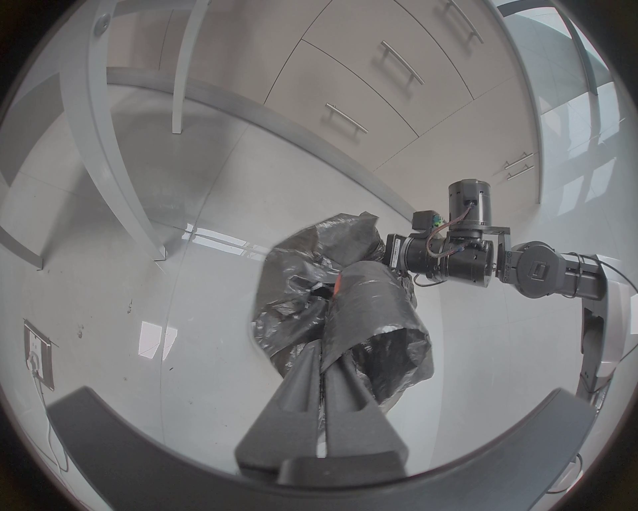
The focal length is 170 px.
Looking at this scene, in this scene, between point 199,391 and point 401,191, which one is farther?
point 401,191

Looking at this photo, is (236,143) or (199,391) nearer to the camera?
(199,391)

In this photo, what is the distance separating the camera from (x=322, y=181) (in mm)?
609

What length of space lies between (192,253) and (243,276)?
0.12 meters

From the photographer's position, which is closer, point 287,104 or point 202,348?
point 202,348

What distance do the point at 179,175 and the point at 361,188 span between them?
0.70 metres

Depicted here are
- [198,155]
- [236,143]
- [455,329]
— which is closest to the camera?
[198,155]

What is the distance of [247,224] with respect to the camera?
1.310 feet

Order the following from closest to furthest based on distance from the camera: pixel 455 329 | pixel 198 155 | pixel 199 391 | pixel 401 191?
pixel 199 391 → pixel 198 155 → pixel 401 191 → pixel 455 329

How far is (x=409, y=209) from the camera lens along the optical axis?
84.7cm

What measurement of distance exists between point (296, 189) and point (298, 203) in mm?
54

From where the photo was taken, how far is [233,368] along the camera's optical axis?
0.928ft

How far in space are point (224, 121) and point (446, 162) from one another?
2.670 feet

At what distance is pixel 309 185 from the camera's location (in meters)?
0.57

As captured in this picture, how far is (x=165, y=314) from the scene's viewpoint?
24.5 cm

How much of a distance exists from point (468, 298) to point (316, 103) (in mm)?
1180

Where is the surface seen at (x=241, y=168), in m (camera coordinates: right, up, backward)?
(-0.221, 0.250, -0.434)

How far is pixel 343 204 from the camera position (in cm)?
63.5

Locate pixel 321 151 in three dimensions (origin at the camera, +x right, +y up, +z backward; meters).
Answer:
(0.011, 0.411, -0.619)

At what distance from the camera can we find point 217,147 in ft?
1.33

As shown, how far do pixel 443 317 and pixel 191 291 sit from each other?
1217 mm

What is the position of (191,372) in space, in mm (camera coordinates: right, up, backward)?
(-239, -220, -234)

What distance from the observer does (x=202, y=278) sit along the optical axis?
0.31 m
